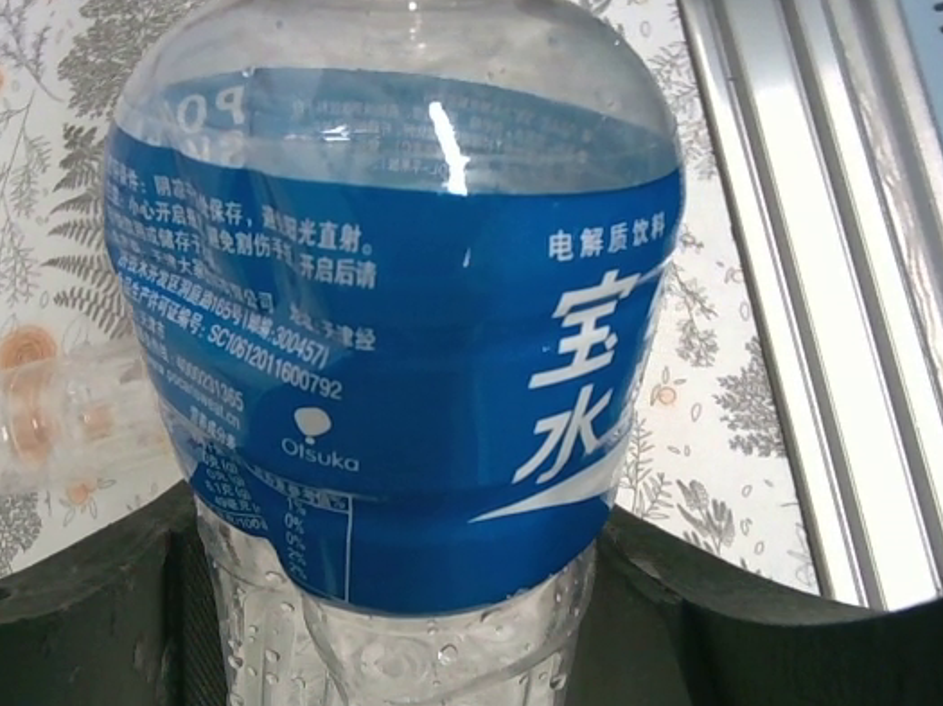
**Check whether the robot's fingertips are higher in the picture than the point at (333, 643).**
yes

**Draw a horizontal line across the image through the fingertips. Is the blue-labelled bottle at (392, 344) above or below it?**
above

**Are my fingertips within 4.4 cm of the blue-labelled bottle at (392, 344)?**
no

